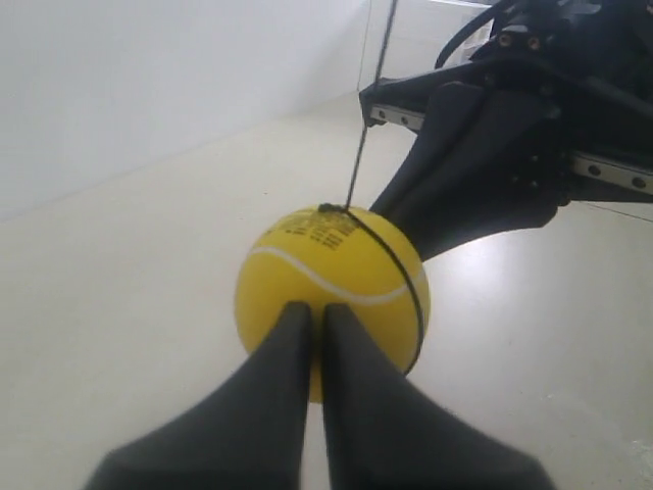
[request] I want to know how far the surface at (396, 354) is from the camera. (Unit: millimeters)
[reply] 130mm
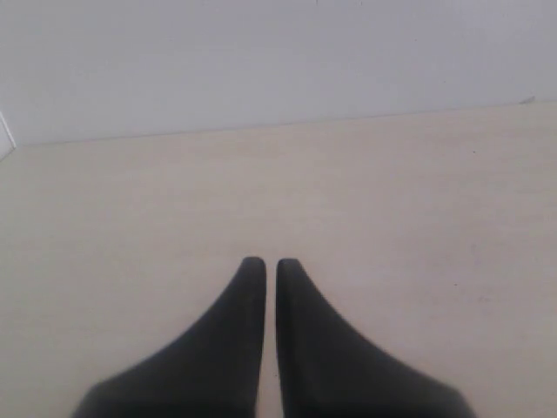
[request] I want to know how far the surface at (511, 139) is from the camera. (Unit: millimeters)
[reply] 562mm
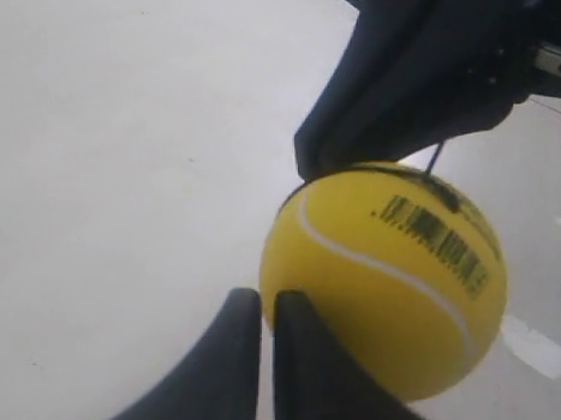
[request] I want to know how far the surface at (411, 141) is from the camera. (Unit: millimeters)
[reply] 185mm
